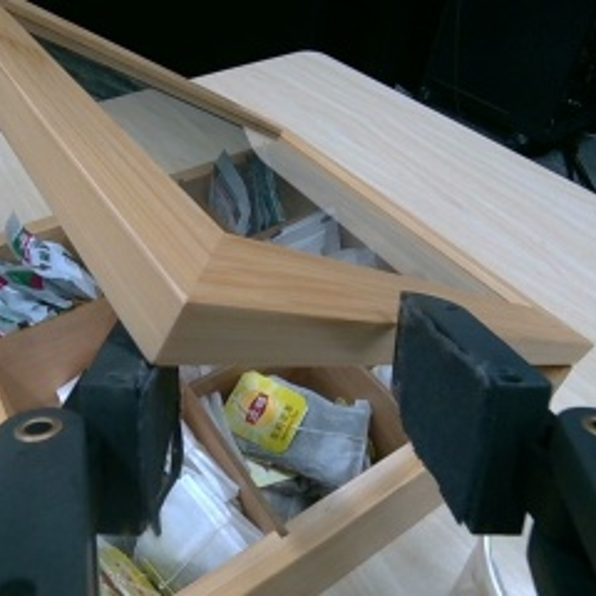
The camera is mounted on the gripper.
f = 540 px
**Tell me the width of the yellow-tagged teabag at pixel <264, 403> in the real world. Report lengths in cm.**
3.1

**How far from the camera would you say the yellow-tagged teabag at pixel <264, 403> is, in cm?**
23.3

